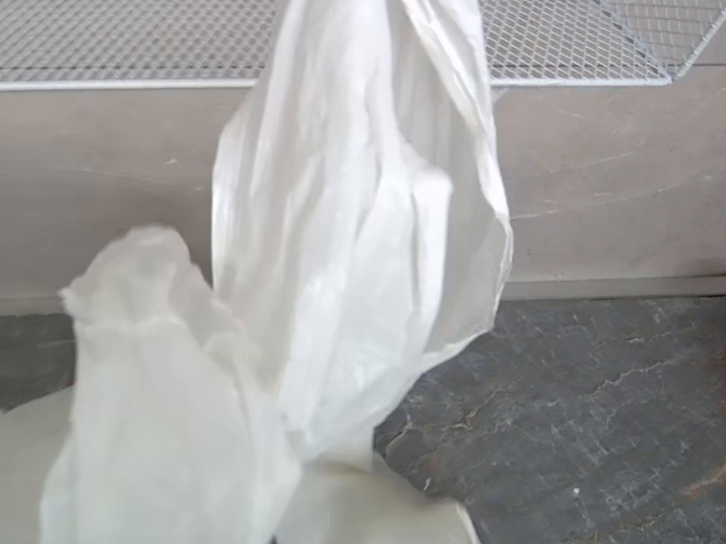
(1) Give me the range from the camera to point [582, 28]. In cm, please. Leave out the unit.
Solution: 36.4
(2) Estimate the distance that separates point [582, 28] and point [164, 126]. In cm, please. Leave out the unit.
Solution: 28.3
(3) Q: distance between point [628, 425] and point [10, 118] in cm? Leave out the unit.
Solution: 54.3
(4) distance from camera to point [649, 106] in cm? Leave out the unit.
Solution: 53.1
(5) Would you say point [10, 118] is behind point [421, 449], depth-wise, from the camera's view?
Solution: No.
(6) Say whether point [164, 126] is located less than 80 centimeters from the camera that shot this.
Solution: Yes.
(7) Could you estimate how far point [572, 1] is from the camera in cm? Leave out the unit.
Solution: 37.9
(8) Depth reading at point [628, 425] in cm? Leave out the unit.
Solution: 57.2
